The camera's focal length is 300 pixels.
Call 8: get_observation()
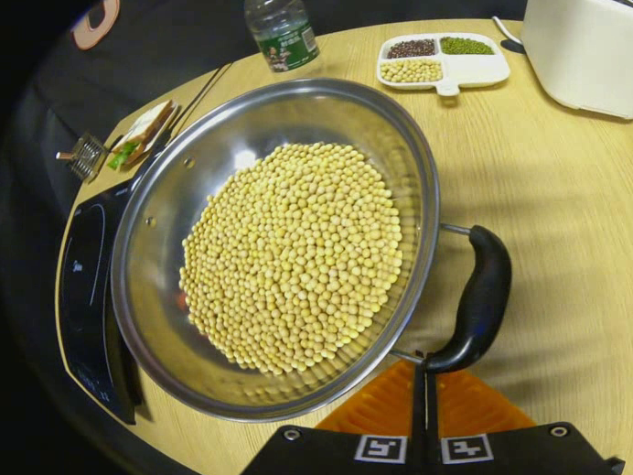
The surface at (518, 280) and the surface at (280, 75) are 35.1 cm apart.
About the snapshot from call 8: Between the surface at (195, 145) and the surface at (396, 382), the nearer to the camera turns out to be the surface at (396, 382).
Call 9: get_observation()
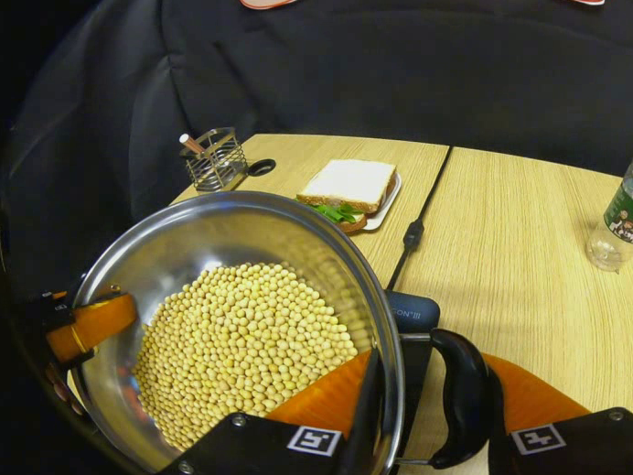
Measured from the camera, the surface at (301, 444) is 6.5 cm away.
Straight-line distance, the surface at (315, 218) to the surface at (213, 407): 16.5 cm.
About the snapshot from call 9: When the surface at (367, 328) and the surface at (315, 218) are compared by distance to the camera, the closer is the surface at (367, 328).
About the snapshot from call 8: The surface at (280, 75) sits 31.9 cm from the camera.
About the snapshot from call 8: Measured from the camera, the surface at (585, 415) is 10.1 cm away.
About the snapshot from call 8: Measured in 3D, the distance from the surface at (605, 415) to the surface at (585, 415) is 1.7 cm.
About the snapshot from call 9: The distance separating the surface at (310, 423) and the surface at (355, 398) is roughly 2.2 cm.
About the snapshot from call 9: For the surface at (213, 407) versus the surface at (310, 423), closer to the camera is the surface at (310, 423).
